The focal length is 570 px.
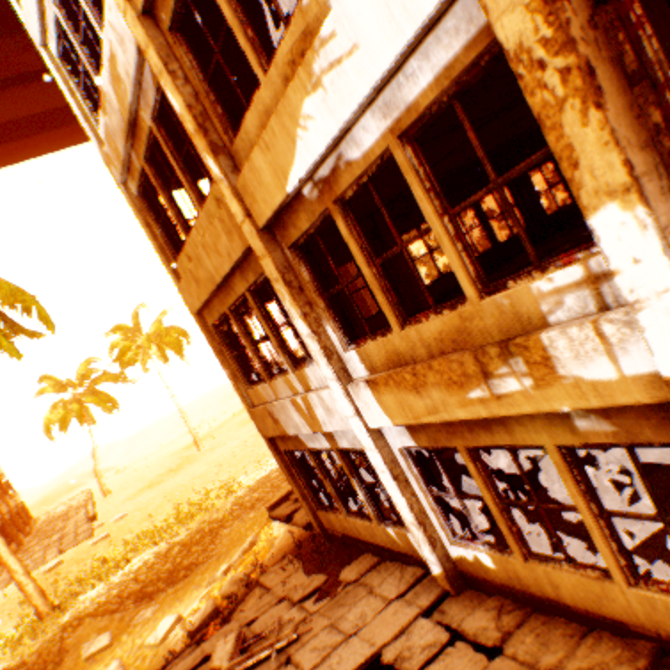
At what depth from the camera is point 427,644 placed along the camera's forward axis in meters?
7.00

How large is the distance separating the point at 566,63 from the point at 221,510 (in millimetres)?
20341

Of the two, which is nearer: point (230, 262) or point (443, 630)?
point (443, 630)

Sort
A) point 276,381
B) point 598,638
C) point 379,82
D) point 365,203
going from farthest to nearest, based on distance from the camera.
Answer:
point 365,203
point 276,381
point 598,638
point 379,82

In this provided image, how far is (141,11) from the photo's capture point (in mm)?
7483

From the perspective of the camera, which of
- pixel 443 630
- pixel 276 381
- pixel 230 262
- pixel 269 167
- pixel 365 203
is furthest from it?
pixel 365 203

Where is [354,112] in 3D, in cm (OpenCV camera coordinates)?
(18, -189, 500)

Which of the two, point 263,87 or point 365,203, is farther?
point 365,203

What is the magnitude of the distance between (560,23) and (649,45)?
0.50 metres

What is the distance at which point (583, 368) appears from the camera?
4.12 m

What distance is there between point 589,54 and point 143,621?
18.6m

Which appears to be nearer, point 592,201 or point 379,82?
point 592,201

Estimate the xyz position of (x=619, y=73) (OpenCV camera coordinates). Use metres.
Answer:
(1.57, -1.42, 3.15)

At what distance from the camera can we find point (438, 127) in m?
8.54

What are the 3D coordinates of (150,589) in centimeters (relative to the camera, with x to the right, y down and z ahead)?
(-612, 853, 1875)

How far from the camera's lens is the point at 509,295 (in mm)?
4614

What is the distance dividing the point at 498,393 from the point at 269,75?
3948mm

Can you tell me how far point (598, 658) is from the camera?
525 cm

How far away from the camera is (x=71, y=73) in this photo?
38.8 feet

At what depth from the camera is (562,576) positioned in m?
5.78

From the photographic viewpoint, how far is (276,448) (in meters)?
12.2

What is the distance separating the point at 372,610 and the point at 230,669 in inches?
96.5

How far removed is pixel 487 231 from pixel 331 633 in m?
11.3
